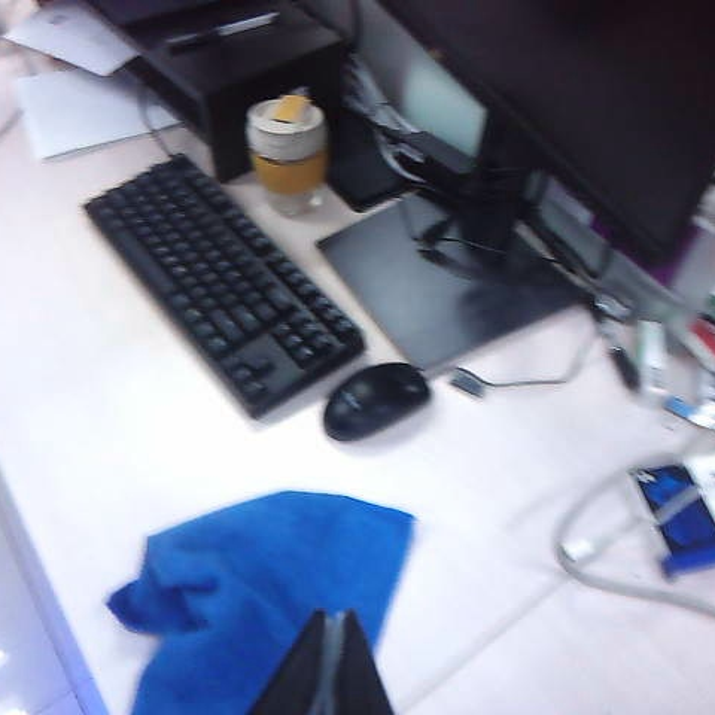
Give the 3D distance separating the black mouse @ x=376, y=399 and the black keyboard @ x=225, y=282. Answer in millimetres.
In the real scene, the black mouse @ x=376, y=399 and the black keyboard @ x=225, y=282 are separated by 213 millimetres, point to point.

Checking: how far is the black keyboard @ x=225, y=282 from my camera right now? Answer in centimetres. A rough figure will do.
Seen from the camera, the black keyboard @ x=225, y=282 lies at a depth of 71 centimetres.

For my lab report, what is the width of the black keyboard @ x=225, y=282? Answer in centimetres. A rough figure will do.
The width of the black keyboard @ x=225, y=282 is 14 centimetres.

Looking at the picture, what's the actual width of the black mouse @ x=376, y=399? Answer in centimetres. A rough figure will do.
The black mouse @ x=376, y=399 is approximately 6 centimetres in width.

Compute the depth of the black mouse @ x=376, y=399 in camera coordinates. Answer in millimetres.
The distance from the camera to the black mouse @ x=376, y=399 is 627 millimetres.

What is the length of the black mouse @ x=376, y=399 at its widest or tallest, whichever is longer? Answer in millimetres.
Physically, the black mouse @ x=376, y=399 is about 110 millimetres in length.

